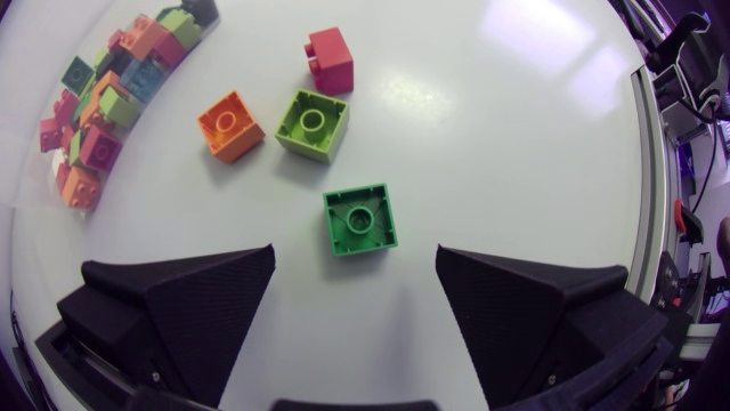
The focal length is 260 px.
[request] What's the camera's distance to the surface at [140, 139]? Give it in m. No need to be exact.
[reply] about 0.16 m
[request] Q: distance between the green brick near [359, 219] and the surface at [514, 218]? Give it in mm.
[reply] about 103 mm
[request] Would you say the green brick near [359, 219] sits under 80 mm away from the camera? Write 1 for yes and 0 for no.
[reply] 0
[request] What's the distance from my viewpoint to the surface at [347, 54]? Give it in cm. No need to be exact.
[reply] about 13 cm
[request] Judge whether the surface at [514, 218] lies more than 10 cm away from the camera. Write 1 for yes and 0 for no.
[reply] 1
